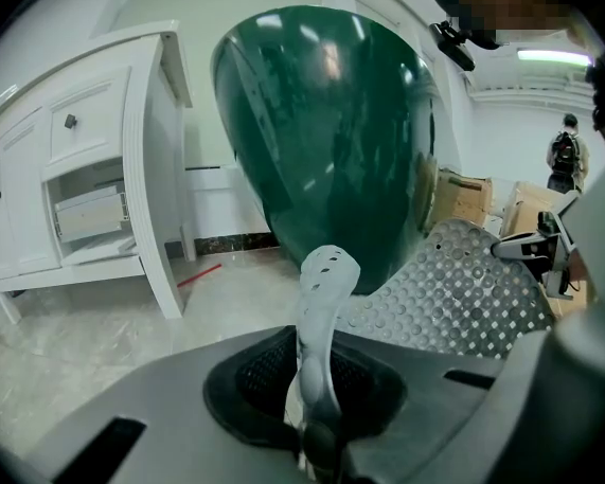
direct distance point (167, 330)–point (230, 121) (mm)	508
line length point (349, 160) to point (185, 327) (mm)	520
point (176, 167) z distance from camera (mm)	522
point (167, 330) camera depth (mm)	294
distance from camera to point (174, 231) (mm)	513
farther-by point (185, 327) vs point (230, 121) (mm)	50
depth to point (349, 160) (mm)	256
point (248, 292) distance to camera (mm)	482
